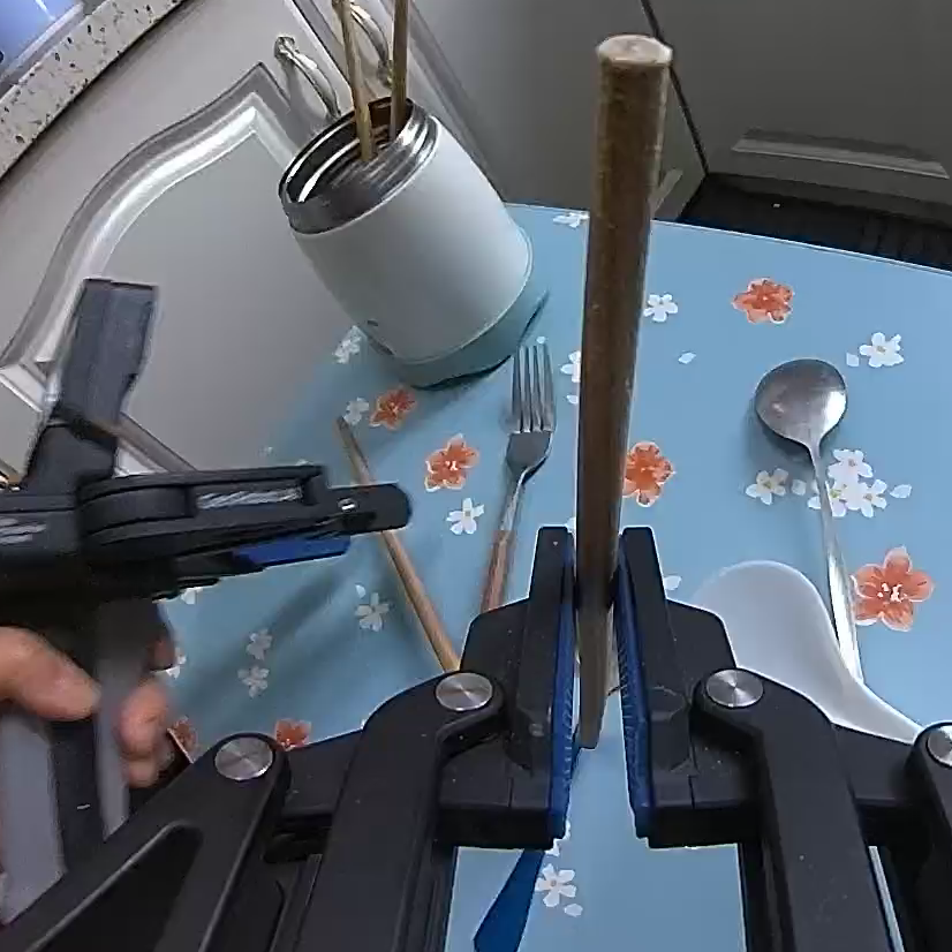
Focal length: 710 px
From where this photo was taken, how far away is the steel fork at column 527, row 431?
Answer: 33.7 cm
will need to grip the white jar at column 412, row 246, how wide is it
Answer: 9.6 cm
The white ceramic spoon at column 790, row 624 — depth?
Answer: 22.9 cm
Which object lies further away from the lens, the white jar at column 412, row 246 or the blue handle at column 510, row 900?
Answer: The white jar
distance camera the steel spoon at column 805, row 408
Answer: 28.2 cm
